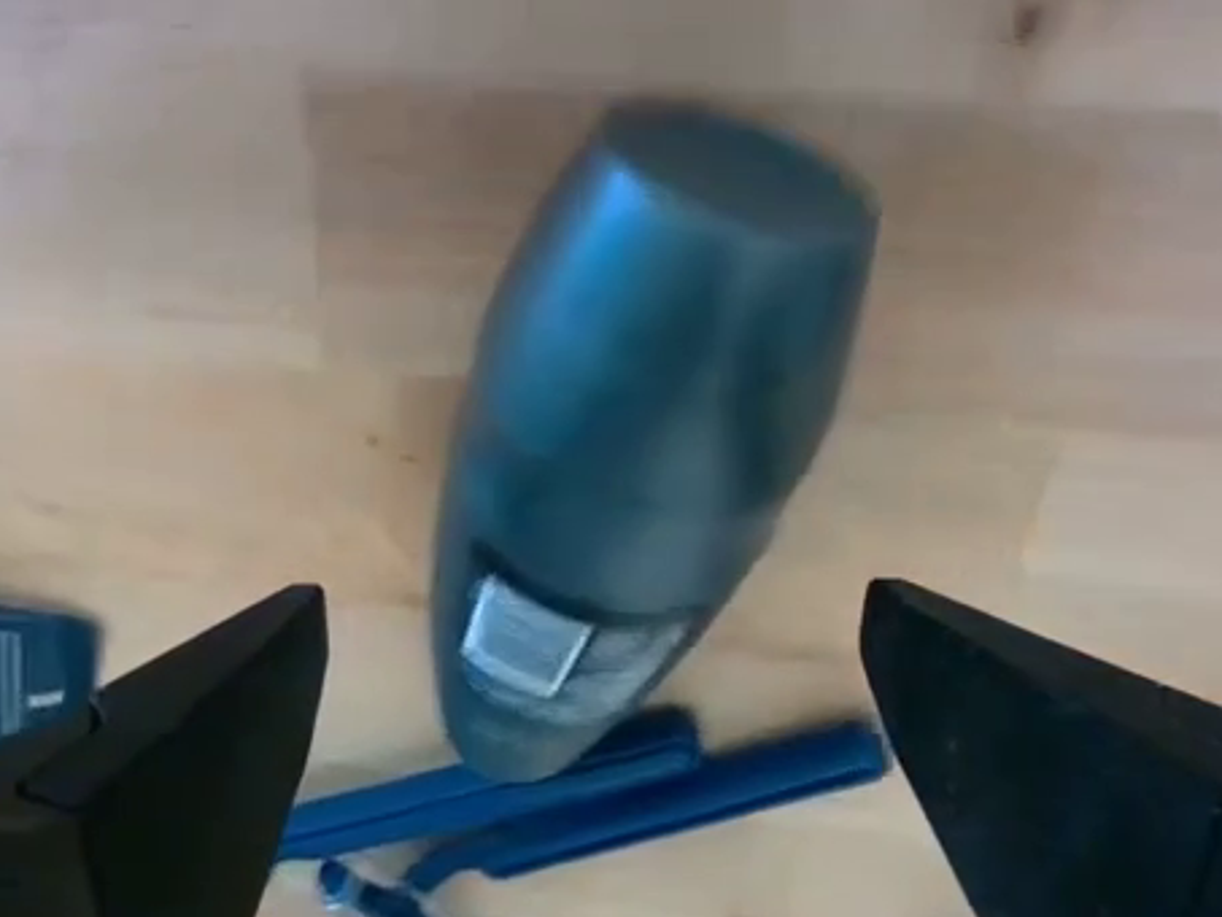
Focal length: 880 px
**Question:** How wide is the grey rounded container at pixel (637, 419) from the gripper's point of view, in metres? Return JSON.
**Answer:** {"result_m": 0.044}

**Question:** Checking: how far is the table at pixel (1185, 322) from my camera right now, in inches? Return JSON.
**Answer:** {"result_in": 4.8}

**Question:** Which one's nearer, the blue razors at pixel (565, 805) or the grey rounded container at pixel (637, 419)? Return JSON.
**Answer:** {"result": "grey rounded container"}

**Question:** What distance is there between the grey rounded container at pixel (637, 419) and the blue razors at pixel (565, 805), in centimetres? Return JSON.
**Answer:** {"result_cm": 10.2}

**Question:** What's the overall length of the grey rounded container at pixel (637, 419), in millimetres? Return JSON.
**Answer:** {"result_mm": 110}

